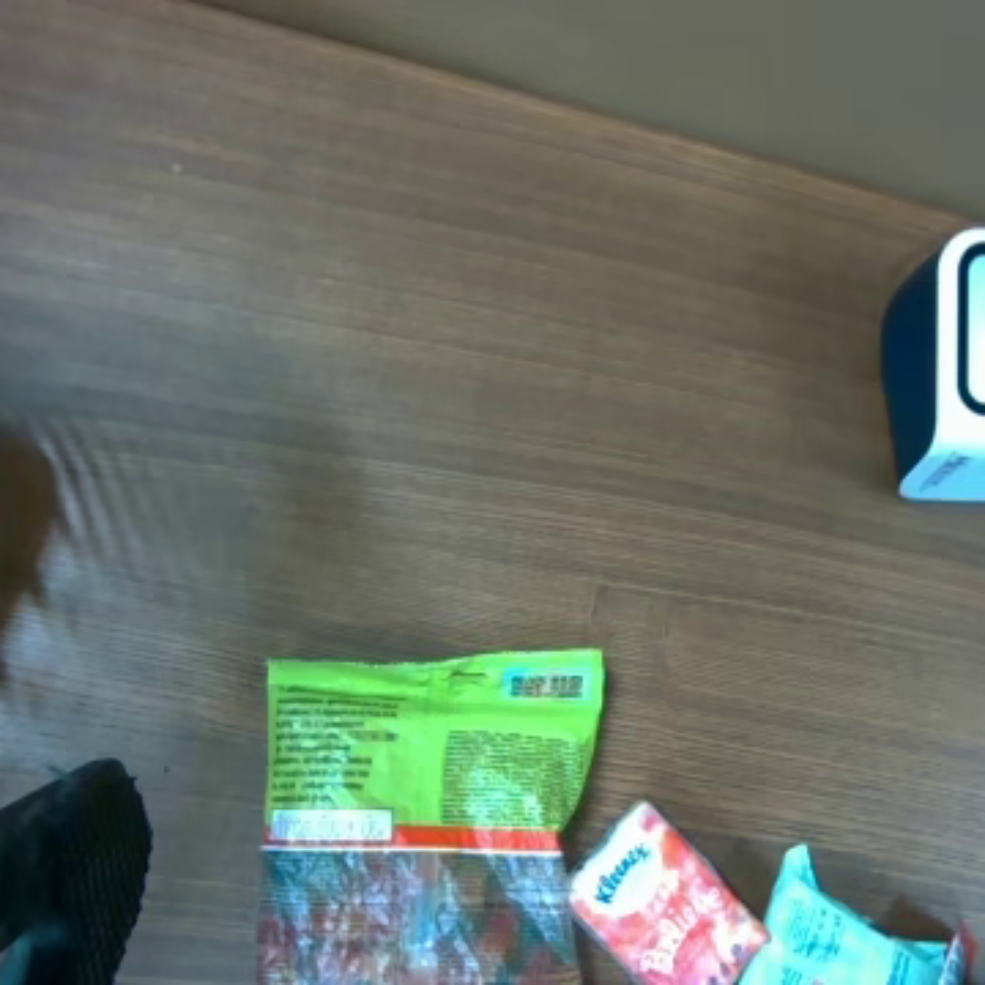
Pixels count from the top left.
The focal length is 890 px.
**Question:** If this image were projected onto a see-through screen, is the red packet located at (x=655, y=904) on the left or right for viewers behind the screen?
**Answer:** left

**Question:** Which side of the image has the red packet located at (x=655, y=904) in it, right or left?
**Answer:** right

